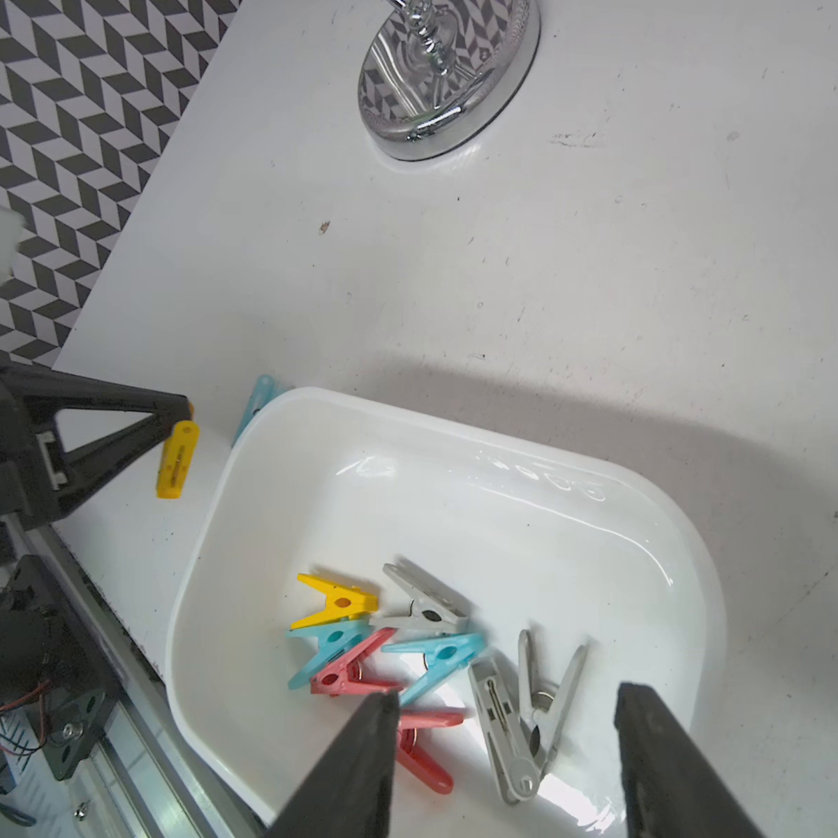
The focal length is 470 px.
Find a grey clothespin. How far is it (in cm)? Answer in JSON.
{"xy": [519, 728], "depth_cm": 20.5}
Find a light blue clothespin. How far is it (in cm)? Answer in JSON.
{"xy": [450, 653], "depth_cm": 22.9}
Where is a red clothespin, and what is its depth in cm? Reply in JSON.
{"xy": [338, 679], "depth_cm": 24.7}
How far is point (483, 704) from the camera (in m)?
0.21
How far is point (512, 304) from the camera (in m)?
0.27
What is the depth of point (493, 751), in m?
0.21
